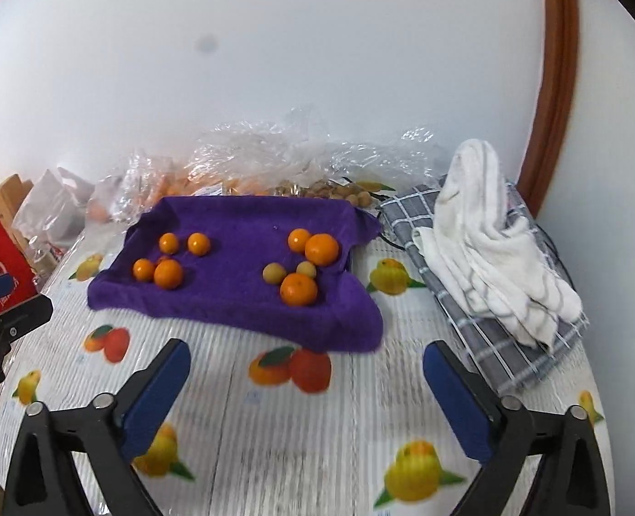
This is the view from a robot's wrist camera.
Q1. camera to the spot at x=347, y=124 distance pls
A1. 46.3 cm

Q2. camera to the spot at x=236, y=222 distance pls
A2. 43.5 cm

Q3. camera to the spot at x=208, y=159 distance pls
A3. 43.6 cm

